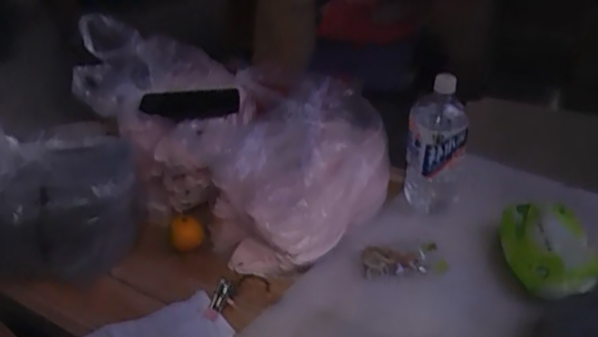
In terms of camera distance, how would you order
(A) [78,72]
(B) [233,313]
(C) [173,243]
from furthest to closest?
(A) [78,72] > (C) [173,243] > (B) [233,313]

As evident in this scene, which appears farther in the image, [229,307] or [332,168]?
[332,168]

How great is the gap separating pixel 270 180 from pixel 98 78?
1.142 feet

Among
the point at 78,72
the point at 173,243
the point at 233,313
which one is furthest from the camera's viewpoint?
the point at 78,72

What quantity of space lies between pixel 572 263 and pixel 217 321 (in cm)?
44.0

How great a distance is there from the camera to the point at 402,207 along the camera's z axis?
0.894 metres

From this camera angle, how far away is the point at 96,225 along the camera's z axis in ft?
2.307

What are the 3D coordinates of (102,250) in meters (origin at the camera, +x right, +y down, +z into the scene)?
(-0.243, 0.101, 0.704)

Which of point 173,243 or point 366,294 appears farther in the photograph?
point 173,243

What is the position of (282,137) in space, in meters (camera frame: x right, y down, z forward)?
(-0.024, -0.045, 0.827)

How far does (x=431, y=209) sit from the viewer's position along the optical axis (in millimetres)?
879

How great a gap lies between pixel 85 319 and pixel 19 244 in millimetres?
123

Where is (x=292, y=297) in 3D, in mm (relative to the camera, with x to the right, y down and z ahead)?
(-9, 166, 730)

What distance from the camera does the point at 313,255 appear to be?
71.8 centimetres

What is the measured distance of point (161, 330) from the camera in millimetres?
676

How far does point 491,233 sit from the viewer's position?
0.818 m

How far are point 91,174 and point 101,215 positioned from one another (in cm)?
5.3

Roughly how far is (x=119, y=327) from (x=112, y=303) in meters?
0.047

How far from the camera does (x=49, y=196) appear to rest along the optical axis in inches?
27.74

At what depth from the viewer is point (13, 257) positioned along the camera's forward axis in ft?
2.286

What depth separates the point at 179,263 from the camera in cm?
77.8

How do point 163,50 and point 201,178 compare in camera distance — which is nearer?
point 201,178

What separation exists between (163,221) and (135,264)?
0.110 metres
